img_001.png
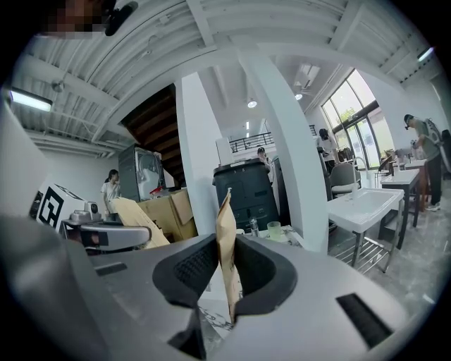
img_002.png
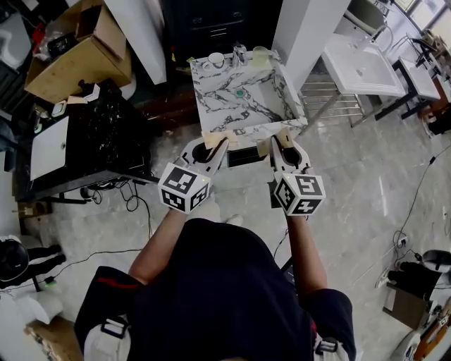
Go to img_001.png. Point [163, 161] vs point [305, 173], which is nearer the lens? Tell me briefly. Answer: That's point [305, 173].
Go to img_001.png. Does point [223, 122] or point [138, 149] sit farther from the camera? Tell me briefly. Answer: Point [223, 122] sits farther back.
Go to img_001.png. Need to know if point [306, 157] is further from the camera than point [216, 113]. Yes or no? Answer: No.
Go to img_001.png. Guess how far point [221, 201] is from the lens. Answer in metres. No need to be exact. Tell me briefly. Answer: Approximately 1.0 m.
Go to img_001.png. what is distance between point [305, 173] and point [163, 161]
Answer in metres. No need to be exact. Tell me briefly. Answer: ~2.7 m
